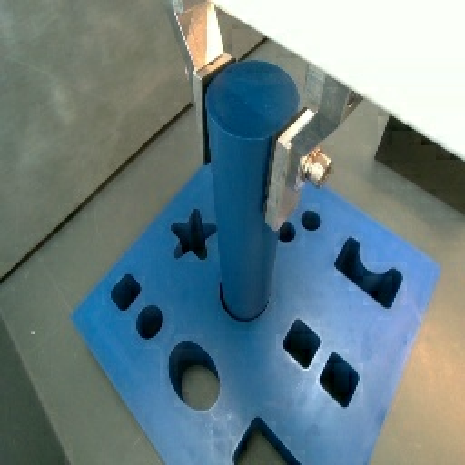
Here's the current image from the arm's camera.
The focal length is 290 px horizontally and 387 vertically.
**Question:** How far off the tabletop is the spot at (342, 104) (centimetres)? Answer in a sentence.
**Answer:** It's 20.7 cm up.

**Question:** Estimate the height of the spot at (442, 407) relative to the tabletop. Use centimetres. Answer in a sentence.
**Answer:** It's 0.0 cm up.

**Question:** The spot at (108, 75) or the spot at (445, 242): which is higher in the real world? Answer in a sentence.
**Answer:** It's the spot at (108, 75).

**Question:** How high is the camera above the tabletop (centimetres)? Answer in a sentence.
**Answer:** It's 26.9 cm up.

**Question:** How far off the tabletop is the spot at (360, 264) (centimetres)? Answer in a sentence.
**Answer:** Its height is 4.5 cm.

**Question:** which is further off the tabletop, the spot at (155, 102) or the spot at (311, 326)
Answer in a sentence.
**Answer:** It's the spot at (311, 326).

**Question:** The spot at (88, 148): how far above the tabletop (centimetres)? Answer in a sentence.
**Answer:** It's 3.3 cm up.

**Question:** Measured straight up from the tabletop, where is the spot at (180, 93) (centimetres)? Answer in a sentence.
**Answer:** Its height is 1.8 cm.

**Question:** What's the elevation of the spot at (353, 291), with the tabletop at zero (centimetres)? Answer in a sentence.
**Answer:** It's 4.9 cm up.

